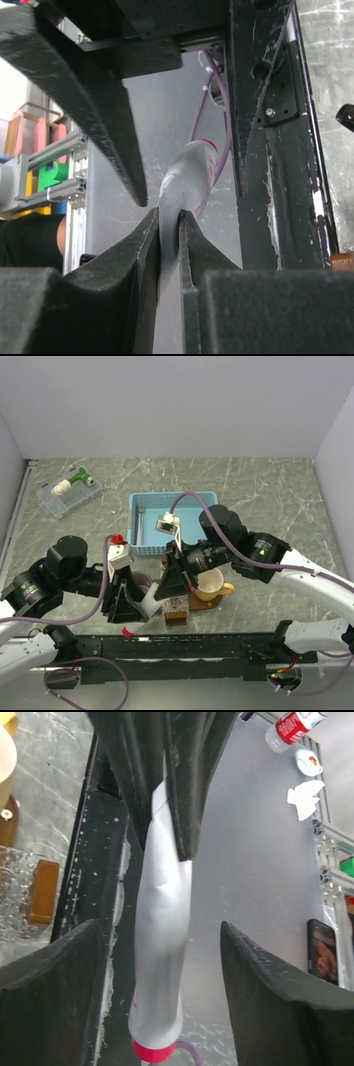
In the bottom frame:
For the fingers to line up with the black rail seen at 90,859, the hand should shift 11 cm to the left.
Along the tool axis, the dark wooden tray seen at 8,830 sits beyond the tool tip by 19 cm.
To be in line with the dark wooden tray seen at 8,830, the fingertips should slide 18 cm to the left.
